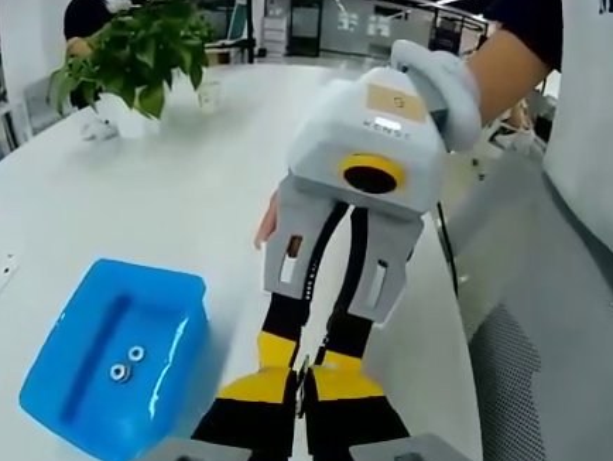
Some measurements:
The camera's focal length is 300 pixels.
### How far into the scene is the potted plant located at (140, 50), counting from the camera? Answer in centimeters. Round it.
about 42 cm

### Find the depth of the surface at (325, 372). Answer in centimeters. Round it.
about 11 cm

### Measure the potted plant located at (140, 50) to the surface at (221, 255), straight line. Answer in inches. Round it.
about 17 in

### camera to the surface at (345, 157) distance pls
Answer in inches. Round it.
about 5 in

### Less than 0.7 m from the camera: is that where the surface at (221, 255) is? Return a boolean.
true

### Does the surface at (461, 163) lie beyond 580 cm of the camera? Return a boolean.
false

